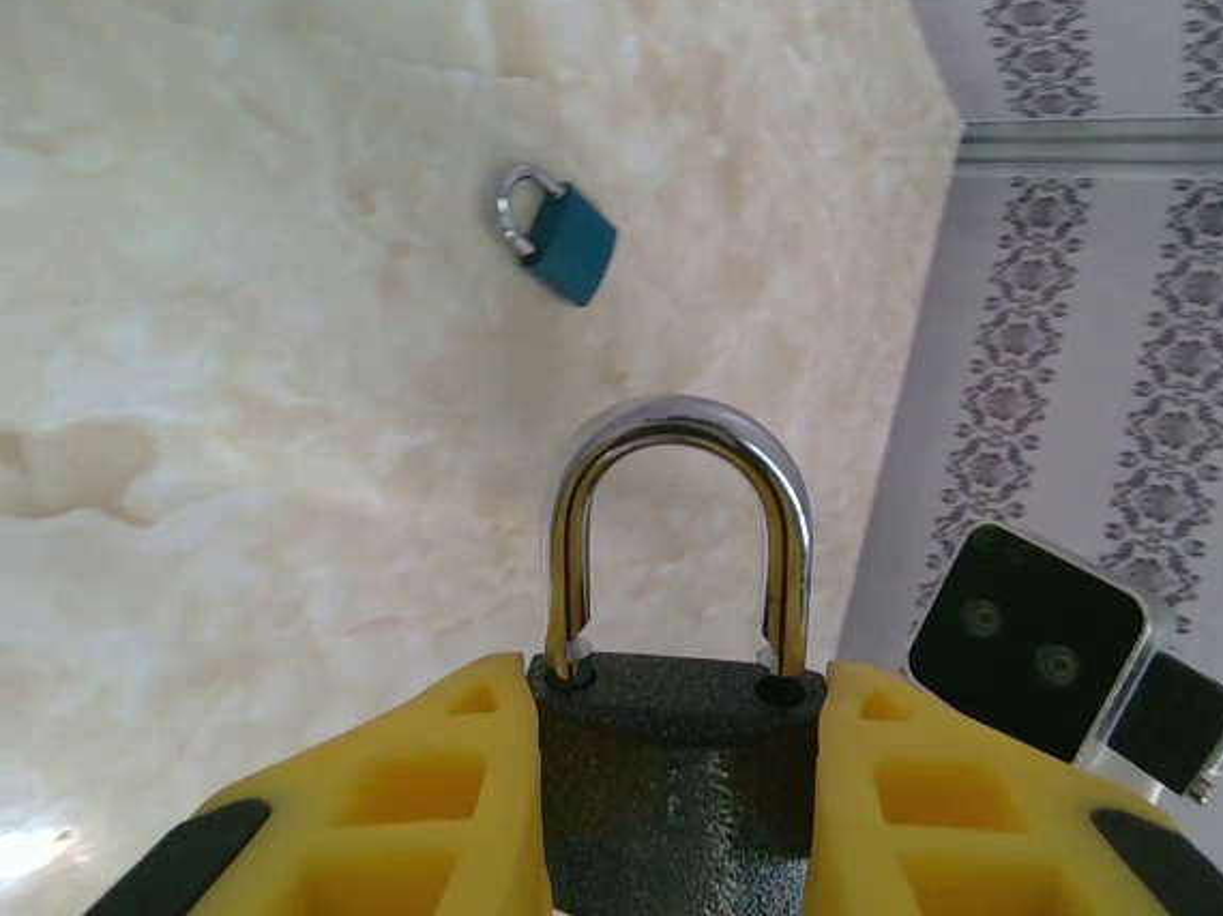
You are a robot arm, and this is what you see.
Query: Is the small blue padlock near (x=567, y=245) too wide for the fingers, given they open to 0.08 m? Return a boolean.
Result: False
Query: How far should the silver shackle near (x=700, y=423) move left/right, up/down and forward/back, in the camera's frame, to reach where the dark padlock near (x=676, y=760) is? Report lengths in meters.
Result: Left 0.002 m / down 0.031 m / forward 0.001 m
Query: Is the small blue padlock near (x=567, y=245) a place that the dark padlock near (x=676, y=760) reaches by moving closer to the camera or farther from the camera?
Result: Farther
Query: If the robot picked up the dark padlock near (x=676, y=760) and carried it over to the small blue padlock near (x=567, y=245), would it move up or down in the image?
Result: Up
